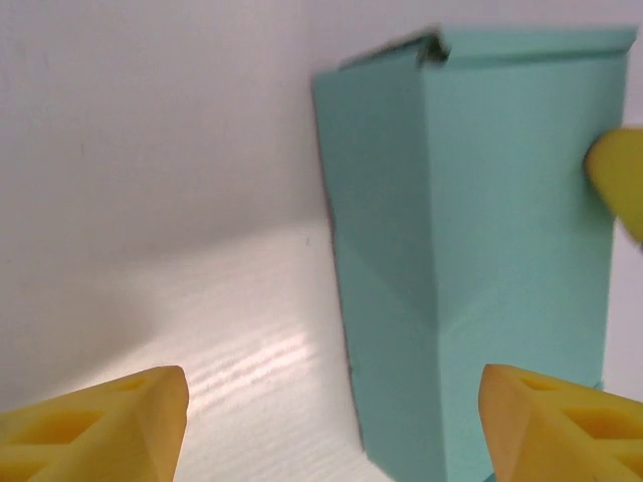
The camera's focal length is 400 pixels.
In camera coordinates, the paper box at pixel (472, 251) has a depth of 10.4cm.
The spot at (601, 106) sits 12.1cm from the camera.
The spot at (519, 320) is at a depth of 12.3cm.
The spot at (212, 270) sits 11.0cm from the camera.
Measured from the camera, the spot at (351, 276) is 12.8cm away.
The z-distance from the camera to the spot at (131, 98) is 9.2cm.
